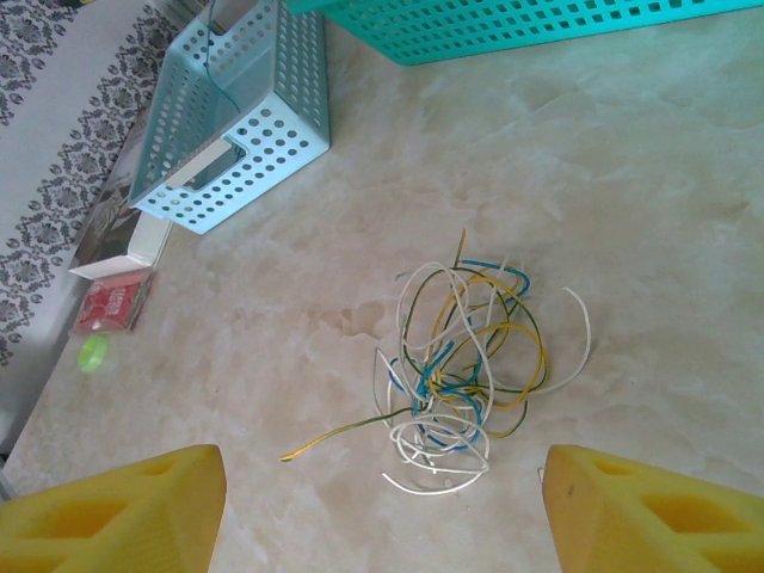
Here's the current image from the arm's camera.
How far ahead, along the approach direction, is the light blue basket near 210,158 from the gripper fingers? In metres, please.
0.354 m
What's the offset between my fingertips and the teal basket near 412,30, per axis of my own frame? In metres, please.
right 0.024 m; up 0.097 m; forward 0.337 m
How far left or right of the fingertips is the light blue basket near 210,158? In metres, please.
left 0.150 m
